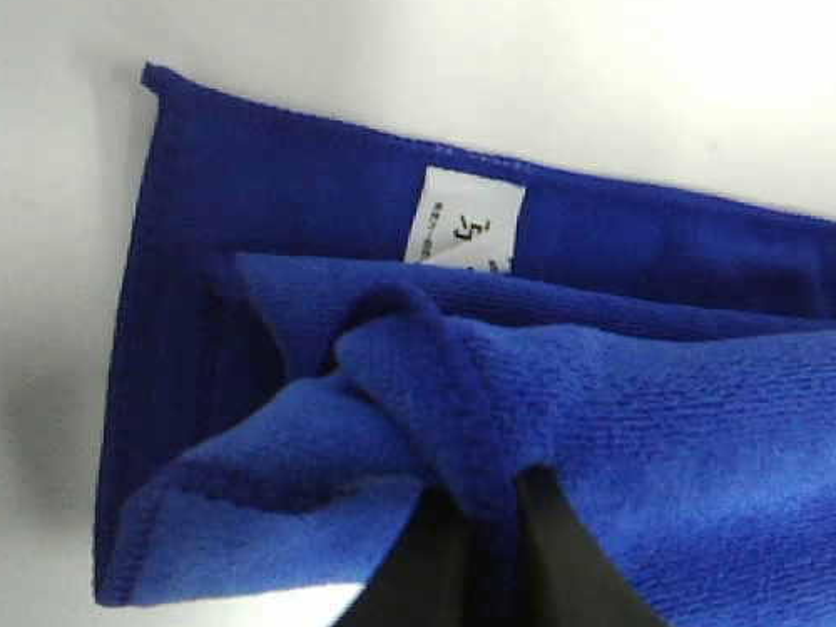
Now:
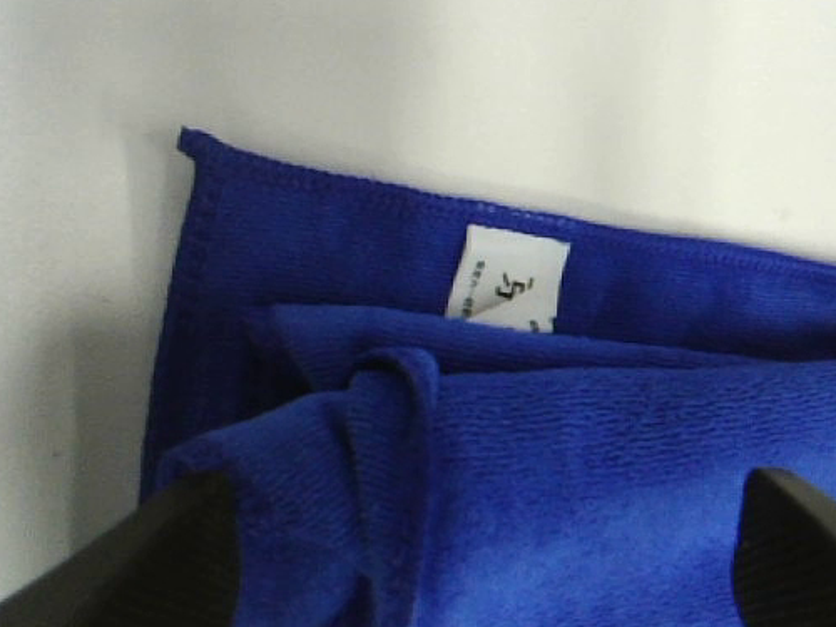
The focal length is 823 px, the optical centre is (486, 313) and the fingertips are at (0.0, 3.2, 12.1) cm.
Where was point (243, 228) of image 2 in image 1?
[205, 164]
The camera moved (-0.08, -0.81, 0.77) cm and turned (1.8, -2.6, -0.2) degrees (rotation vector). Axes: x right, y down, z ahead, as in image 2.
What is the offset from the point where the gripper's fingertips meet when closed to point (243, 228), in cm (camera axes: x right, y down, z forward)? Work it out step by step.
Same point in image 1: (205, 164)
Lens distortion: small
Without the rotation = (205, 164) rotated by (-1.8, 2.6, 0.2) degrees = (248, 192)
Disparity in y = 192 - 228 = -36 px
Pixels from centre = 192 - 313 = -121 px
Depth = (focal length * move down - pixels from centre * move ahead) / disparity = (823 * (-0.81) - (-121) * 0.77) / (-36) = (-666.63 - (-93.17)) / (-36) = -573.46 / (-36) = 15.9 cm
Right of the camera = (x - centre x) * depth / focal length = (243 - 486) * 15.9 / 823 = -4.7 cm
Down from the camera = (y - centre y) * depth / focal length = (228 - 313) * 15.9 / 823 = -1.6 cm
From the fingertips = (right, down, depth) - fingertips = (-4.7, -1.6, 15.9) - (0.0, 3.2, 12.1) = (-4.7, -4.8, 3.8) cm
Would the fingertips close on that exact spot? no
